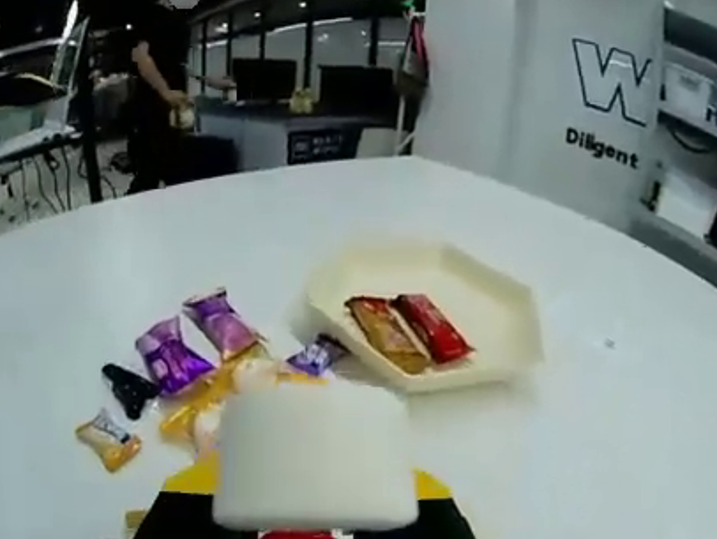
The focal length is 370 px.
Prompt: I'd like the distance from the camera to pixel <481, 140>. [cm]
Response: Roughly 230.4 centimetres from the viewpoint.

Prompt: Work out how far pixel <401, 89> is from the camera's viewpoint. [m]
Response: About 2.429 metres.

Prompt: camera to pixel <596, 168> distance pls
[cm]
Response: Estimated at 204.8 centimetres.

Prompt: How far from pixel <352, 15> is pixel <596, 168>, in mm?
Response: They're about 2900 millimetres apart.

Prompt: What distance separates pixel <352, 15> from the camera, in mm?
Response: I'd estimate 3357 millimetres.

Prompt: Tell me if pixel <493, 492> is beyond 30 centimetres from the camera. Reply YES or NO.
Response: NO

